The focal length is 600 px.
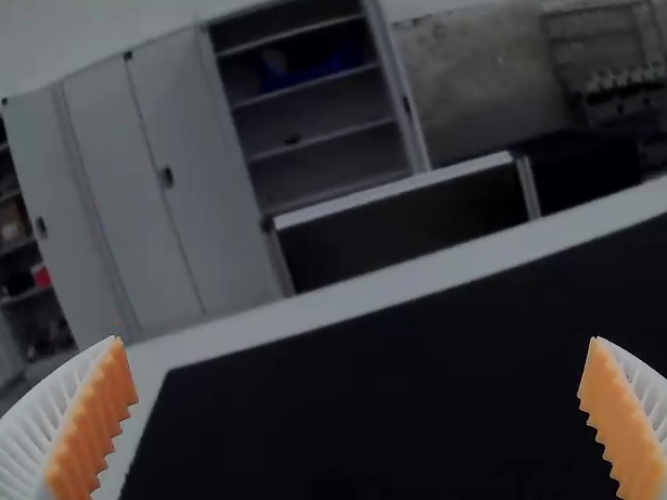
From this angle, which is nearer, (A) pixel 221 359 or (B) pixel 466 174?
(A) pixel 221 359

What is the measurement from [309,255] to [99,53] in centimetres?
276.7

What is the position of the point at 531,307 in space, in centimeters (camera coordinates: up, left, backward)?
(-7.4, -25.7, -74.0)

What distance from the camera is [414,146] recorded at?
11.179 ft

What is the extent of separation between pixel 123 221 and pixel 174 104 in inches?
32.01

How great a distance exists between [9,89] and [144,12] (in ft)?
3.815

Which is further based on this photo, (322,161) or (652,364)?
(322,161)

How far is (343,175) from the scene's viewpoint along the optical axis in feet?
13.018

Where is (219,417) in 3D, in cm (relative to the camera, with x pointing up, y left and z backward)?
(-20.4, 14.1, -69.7)

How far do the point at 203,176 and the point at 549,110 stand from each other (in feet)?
8.353

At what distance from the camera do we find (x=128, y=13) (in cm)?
354.4

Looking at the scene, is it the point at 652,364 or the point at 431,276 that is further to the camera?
the point at 431,276

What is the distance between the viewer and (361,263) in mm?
1744

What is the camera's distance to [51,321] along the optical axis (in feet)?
13.452

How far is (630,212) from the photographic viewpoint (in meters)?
1.047

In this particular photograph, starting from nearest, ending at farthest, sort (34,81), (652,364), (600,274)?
1. (652,364)
2. (600,274)
3. (34,81)

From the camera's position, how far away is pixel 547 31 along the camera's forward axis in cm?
400.3

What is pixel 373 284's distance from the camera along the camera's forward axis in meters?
1.090

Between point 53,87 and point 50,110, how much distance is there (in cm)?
16.9

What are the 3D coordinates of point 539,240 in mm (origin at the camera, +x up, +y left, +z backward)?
(19, -381, -1058)

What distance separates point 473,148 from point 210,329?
342.6cm

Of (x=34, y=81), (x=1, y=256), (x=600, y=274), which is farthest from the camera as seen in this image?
(x=1, y=256)

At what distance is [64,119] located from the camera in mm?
3426
